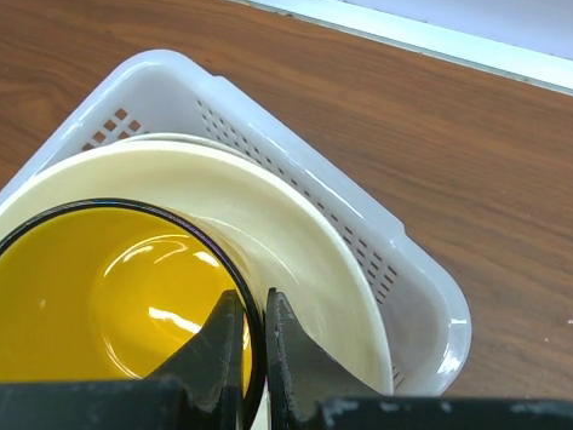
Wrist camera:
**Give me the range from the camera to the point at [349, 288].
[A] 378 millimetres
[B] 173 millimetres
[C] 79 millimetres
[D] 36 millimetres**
B

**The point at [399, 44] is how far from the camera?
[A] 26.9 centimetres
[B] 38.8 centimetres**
B

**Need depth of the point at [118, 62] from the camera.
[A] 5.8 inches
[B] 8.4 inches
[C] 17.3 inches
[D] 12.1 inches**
C

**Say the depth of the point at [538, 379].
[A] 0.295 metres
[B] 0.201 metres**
A

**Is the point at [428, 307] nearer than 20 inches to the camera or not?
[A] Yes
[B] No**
A

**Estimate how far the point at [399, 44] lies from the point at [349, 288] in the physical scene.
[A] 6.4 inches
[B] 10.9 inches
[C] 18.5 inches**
B

